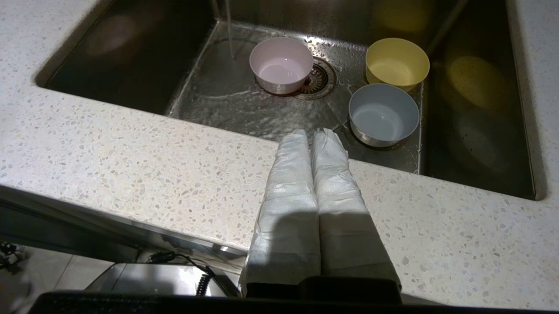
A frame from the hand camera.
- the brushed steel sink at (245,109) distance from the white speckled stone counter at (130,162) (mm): 310
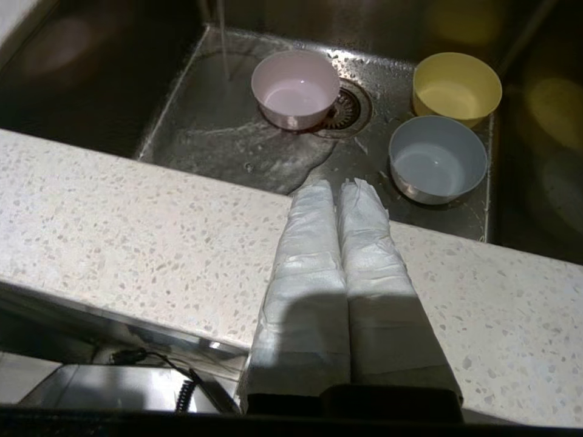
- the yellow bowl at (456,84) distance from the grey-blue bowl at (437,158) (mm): 128
